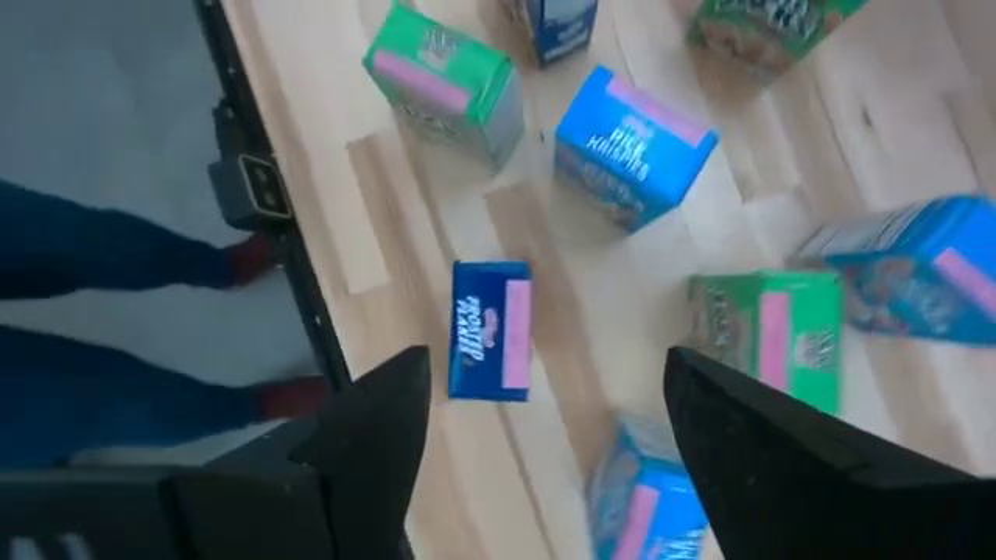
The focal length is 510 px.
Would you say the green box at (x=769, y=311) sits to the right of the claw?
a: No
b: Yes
b: Yes
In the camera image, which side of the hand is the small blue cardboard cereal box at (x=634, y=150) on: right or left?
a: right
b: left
a: right
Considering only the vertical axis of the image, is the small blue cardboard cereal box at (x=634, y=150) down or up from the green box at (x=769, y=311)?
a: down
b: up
b: up
